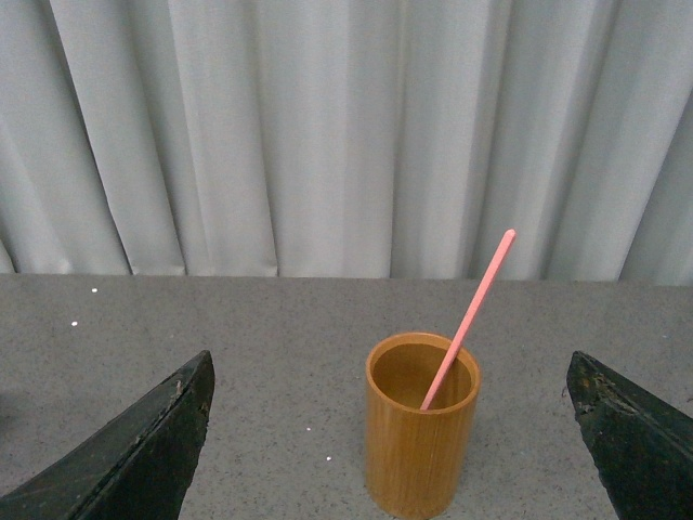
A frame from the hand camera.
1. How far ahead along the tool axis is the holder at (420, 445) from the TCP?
Approximately 4.6 in.
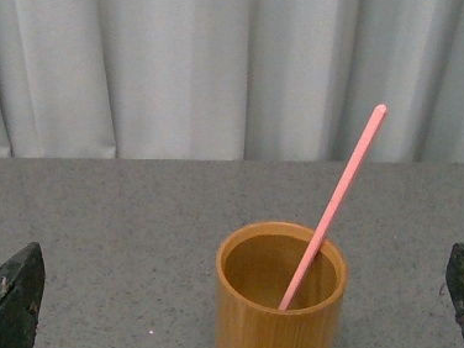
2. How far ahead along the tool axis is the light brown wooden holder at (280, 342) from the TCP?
Approximately 4.6 in.
